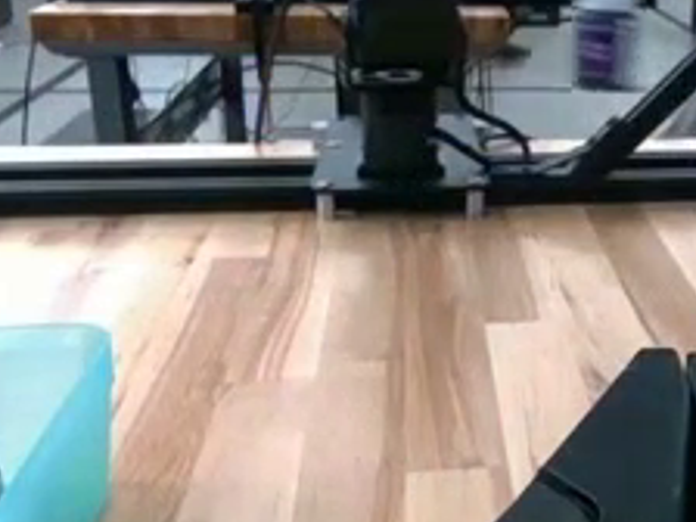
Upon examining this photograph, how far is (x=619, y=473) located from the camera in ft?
0.239

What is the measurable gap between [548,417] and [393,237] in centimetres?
26.6

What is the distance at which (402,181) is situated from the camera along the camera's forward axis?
2.496 feet

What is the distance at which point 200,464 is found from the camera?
0.469 meters

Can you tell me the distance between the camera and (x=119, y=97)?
1.225 m

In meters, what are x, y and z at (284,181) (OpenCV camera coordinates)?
(-0.044, -0.060, 0.792)

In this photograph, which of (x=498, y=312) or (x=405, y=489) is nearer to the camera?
(x=405, y=489)

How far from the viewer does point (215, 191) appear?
788 millimetres

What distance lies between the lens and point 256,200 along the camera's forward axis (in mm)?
786

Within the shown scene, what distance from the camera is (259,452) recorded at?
0.474m

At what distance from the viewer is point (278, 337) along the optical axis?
0.582 m

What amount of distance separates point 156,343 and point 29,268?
0.514 ft

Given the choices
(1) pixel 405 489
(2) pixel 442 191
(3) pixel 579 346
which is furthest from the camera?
(2) pixel 442 191

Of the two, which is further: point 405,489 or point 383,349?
point 383,349

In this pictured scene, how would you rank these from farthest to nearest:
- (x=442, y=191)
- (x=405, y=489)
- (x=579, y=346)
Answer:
(x=442, y=191), (x=579, y=346), (x=405, y=489)

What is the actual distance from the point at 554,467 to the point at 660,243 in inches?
24.75

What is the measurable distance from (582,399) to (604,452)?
0.423 meters

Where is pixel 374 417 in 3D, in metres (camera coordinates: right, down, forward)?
(0.014, 0.075, 0.493)

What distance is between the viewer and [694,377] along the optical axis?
3.62 inches

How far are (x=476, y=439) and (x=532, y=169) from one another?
34.8cm

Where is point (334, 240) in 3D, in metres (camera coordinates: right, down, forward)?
(-0.006, -0.014, 0.718)

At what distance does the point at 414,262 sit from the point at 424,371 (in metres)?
0.150
